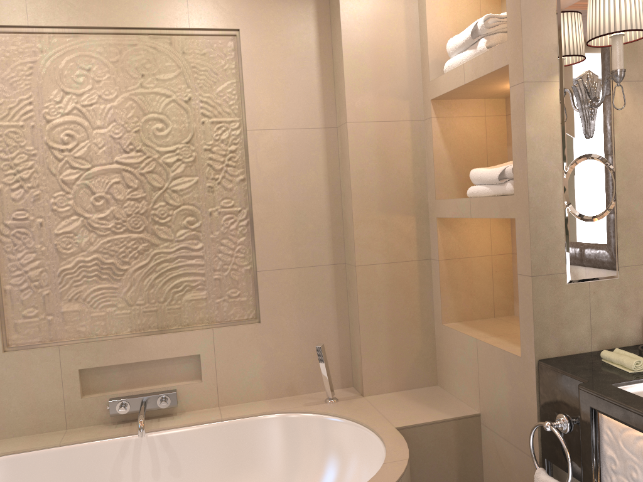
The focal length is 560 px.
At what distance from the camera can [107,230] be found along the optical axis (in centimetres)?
240

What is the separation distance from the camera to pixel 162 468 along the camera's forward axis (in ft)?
7.45

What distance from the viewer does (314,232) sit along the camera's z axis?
260cm

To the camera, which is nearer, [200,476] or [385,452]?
[385,452]

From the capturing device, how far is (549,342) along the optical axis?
1.88m

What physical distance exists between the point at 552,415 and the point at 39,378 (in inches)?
78.7

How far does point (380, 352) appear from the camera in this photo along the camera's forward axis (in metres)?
2.55

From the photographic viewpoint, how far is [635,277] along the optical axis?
1959 mm

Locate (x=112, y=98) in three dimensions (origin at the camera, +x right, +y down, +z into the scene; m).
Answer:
(-0.89, -0.61, 2.38)

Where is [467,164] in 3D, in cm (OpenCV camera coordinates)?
(66, -35, 253)

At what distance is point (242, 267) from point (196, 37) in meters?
1.04

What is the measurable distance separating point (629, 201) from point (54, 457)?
2365 millimetres

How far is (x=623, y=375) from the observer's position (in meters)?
1.66

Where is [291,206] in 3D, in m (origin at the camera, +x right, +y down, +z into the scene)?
(-0.14, -0.16, 2.57)

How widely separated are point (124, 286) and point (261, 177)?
2.53ft

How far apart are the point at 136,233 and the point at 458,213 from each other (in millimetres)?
1382

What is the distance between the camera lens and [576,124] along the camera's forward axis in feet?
6.12

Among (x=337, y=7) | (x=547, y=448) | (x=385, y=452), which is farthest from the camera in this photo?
(x=337, y=7)

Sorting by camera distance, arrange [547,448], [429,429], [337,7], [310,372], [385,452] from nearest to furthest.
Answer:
1. [547,448]
2. [385,452]
3. [429,429]
4. [337,7]
5. [310,372]

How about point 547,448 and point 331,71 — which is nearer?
point 547,448

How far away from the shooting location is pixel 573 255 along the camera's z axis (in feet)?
6.18

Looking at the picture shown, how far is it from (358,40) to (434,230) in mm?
910

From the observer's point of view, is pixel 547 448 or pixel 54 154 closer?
pixel 547 448
